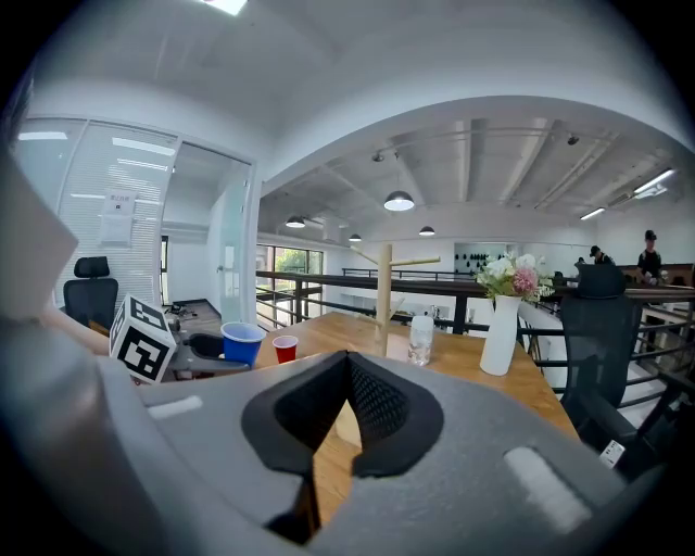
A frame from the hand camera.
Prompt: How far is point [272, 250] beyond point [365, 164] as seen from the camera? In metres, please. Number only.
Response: 1.72

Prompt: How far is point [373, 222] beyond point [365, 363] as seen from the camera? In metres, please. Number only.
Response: 6.28

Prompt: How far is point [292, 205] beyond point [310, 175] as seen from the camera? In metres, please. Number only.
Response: 1.17

